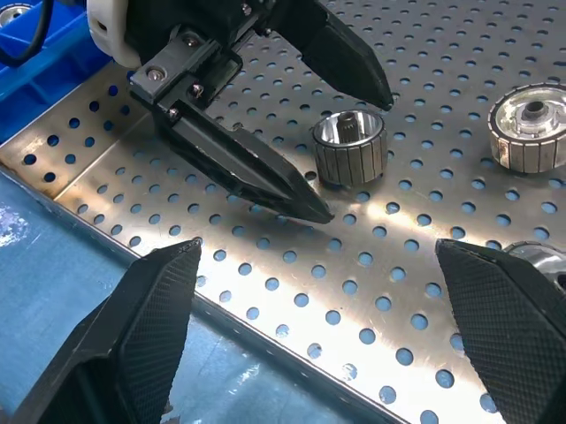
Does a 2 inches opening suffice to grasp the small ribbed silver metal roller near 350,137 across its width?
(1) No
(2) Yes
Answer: 2
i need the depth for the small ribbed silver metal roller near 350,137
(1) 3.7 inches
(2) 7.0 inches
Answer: 2
